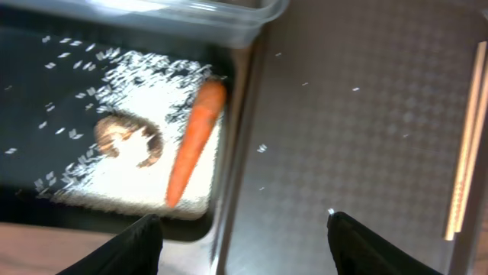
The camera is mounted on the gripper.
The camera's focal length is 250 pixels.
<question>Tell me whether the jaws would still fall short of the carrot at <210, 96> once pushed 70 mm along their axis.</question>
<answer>yes</answer>
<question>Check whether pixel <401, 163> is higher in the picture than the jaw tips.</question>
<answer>yes</answer>
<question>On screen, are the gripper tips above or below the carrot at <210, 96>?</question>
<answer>below</answer>
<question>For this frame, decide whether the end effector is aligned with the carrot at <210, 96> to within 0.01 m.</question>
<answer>no</answer>
